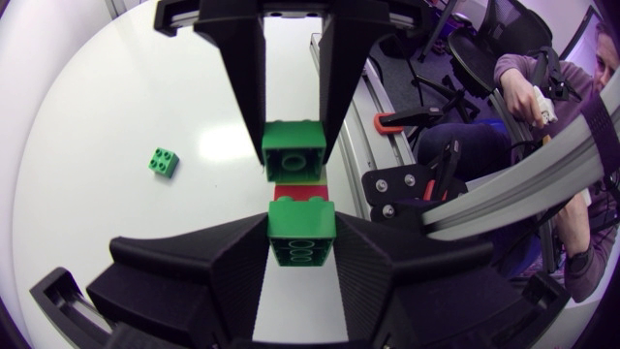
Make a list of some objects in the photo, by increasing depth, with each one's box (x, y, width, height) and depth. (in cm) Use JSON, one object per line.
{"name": "red toy brick", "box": [274, 185, 54, 17], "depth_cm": 12.8}
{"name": "black orange clamp", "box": [422, 138, 39, 63], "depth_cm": 22.5}
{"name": "black orange clamp", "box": [374, 107, 70, 28], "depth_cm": 25.8}

